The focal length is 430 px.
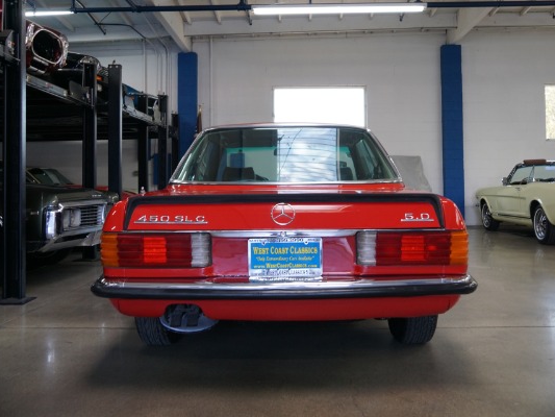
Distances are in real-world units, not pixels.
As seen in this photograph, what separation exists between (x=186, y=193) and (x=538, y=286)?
3586 millimetres

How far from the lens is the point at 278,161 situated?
266 cm

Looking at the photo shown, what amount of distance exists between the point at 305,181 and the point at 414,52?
9414 millimetres

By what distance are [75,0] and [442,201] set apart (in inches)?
353

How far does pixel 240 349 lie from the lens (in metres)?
2.49

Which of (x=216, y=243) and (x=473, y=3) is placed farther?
(x=473, y=3)

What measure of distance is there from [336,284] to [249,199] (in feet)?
1.74

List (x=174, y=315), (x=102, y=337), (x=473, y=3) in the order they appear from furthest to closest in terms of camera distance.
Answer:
(x=473, y=3), (x=102, y=337), (x=174, y=315)

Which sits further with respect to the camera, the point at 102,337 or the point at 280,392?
the point at 102,337

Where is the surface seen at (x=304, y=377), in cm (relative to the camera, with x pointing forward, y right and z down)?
(210, 13, 83)

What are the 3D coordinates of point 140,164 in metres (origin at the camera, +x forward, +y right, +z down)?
(7.84, -2.49, -0.80)

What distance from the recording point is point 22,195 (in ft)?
12.0

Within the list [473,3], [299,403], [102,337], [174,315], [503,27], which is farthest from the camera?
[503,27]

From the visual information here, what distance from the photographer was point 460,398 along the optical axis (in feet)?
6.20

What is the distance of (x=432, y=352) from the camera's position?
2.42m

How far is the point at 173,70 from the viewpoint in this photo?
1096cm

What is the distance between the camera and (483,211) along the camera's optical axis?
31.6 feet

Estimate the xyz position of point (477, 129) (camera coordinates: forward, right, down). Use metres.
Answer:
(10.47, 4.89, -1.92)

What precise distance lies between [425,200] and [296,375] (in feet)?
3.45

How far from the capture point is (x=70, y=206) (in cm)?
434

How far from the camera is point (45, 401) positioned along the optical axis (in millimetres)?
1903

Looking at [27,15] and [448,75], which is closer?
[27,15]

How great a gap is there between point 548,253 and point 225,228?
18.8 ft
